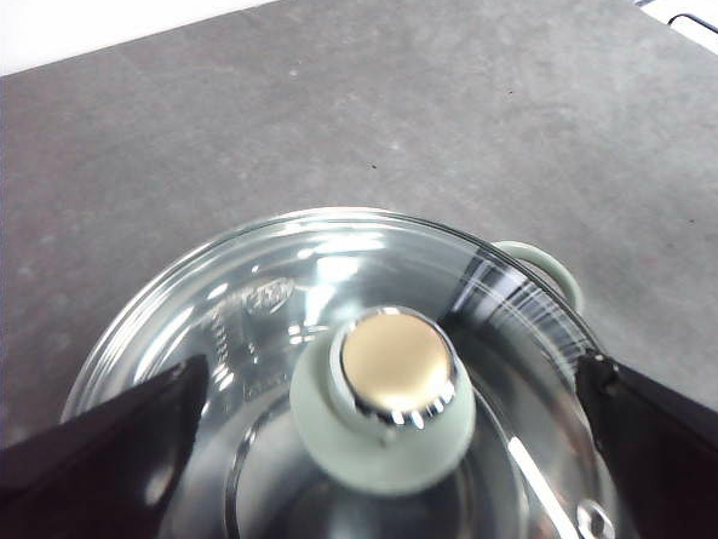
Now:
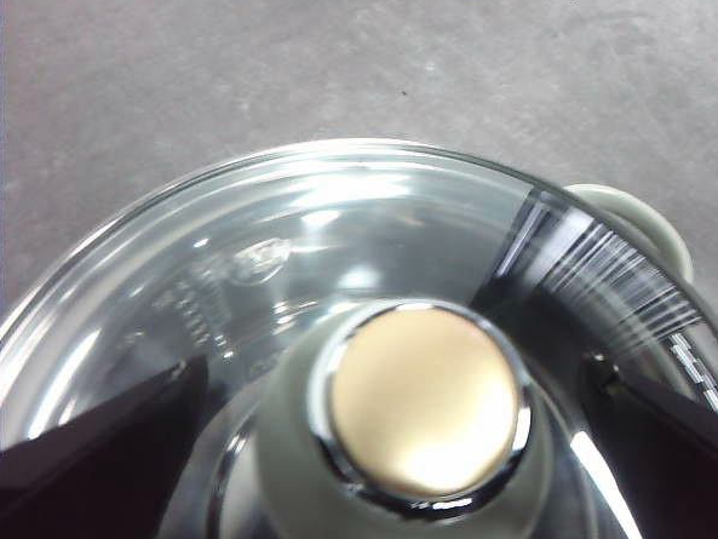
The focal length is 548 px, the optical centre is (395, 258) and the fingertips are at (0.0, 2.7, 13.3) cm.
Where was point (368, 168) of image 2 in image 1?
[353, 228]
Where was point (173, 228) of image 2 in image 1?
[209, 273]
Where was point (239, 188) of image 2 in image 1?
[258, 242]
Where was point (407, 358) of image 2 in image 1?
[387, 340]
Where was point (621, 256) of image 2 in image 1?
[532, 293]
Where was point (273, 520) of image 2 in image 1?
[304, 440]
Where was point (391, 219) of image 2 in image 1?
[369, 265]
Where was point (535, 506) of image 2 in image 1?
[463, 434]
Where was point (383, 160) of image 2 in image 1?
[364, 222]
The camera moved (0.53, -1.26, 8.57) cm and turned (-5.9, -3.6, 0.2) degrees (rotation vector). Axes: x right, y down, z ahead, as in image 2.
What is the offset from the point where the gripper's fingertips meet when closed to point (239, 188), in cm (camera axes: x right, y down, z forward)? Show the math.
In image 1: (258, 242)
Lens distortion: small
Corrected for the turn = (258, 242) rotated by (5.9, 3.6, -0.2) degrees = (293, 186)
Parallax in x = 293 - 239 = 54 px
Pixels from centre = 293 - 395 = -102 px
Depth = (focal length * move right - pixels from centre * move ahead) / parallax = (548 * 0.53 - (-102) * 8.57) / 54 = (290.44 - (-874.14)) / 54 = 1164.58 / 54 = 21.6 cm
Right of the camera = (x - centre x) * depth / focal length = (239 - 395) * 21.6 / 548 = -6.1 cm
Down from the camera = (y - centre y) * depth / focal length = (188 - 258) * 21.6 / 548 = -2.8 cm
From the fingertips = (right, down, depth) - fingertips = (-6.1, -2.8, 21.6) - (0.0, 2.7, 13.3) = (-6.1, -5.5, 8.3) cm
Would the fingertips close on that exact spot? no
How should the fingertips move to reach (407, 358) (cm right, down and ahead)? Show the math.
In image 1: (387, 340)
Lens distortion: small
Corrected for the turn = (387, 340) rotated by (5.9, 3.6, -0.2) degrees = (422, 283)
Parallax in y = 283 - 358 = -75 px
Pixels from centre = 283 - 258 = 25 px
Depth = (focal length * move down - pixels from centre * move ahead) / parallax = (548 * (-1.26) - 25 * 8.57) / (-75) = (-690.48 - 214.25) / (-75) = -904.73 / (-75) = 12.1 cm
Right of the camera = (x - centre x) * depth / focal length = (407 - 395) * 12.1 / 548 = 0.3 cm
Down from the camera = (y - centre y) * depth / focal length = (358 - 258) * 12.1 / 548 = 2.2 cm
From the fingertips = (right, down, depth) - fingertips = (0.3, 2.2, 12.1) - (0.0, 2.7, 13.3) = (0.3, -0.5, -1.2) cm
Would the fingertips close on that exact spot? yes
